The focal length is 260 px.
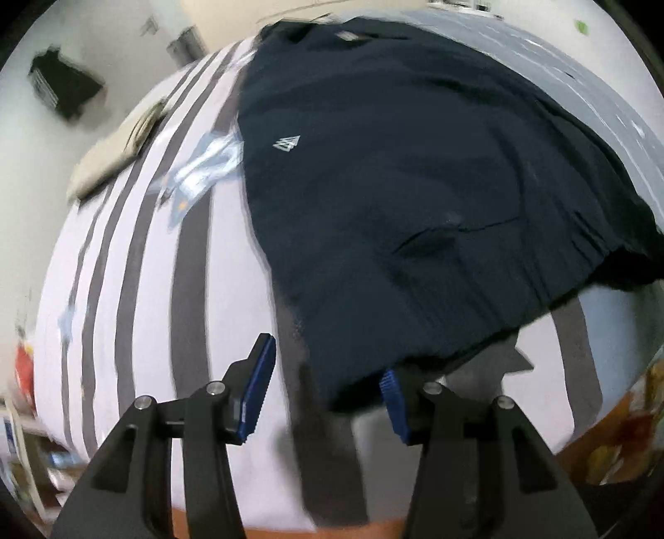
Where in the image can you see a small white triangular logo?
(287, 143)

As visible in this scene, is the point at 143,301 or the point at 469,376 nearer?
the point at 469,376

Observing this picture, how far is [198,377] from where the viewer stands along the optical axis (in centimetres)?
14.6

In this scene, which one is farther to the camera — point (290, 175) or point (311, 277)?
point (290, 175)

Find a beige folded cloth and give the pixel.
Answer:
[120, 149]

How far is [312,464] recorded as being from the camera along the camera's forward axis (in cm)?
11.1

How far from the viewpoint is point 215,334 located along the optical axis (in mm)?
156

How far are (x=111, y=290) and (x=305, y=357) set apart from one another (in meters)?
0.24

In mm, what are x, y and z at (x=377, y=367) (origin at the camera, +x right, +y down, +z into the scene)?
(22, 43, 105)

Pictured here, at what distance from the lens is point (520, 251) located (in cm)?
11.9

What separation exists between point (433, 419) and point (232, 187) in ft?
0.75

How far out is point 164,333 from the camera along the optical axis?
16.5 cm

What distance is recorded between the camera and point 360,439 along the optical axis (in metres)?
0.11

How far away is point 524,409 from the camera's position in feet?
0.31

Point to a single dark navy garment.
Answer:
(394, 174)

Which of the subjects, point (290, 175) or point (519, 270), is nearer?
point (519, 270)

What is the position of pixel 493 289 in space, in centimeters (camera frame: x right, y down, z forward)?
(9.0, 1.1, 11.6)

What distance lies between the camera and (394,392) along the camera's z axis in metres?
0.08

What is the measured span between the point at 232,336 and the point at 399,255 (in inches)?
4.50

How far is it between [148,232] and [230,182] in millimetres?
110

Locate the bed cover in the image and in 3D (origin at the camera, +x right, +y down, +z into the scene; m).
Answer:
(137, 265), at (-0.192, -0.004, 0.206)
